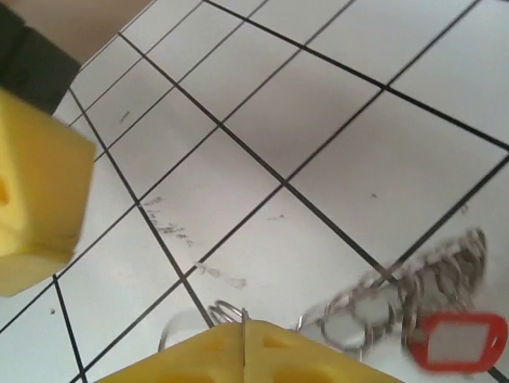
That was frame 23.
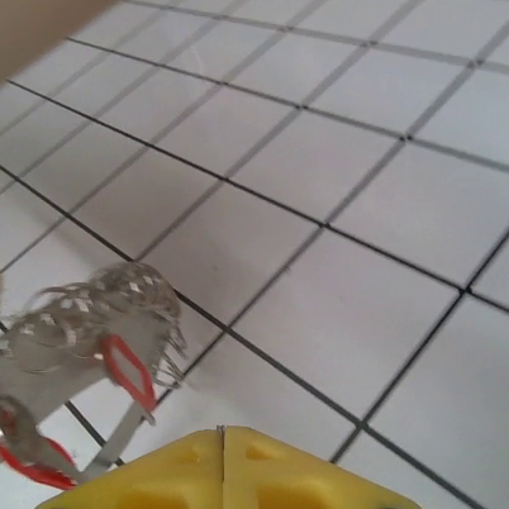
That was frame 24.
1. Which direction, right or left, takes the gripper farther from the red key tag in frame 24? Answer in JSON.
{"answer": "right"}
